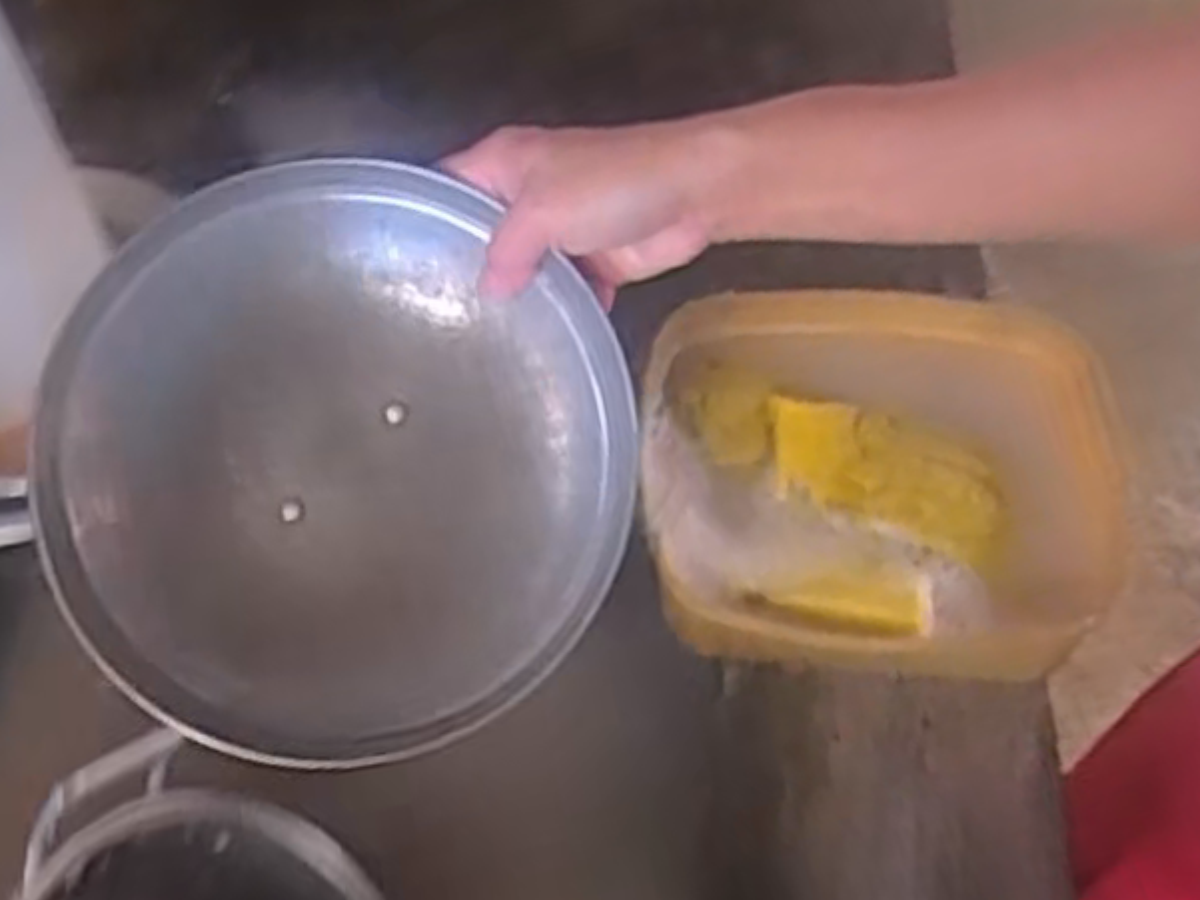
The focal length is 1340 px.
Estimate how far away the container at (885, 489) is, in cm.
60.8
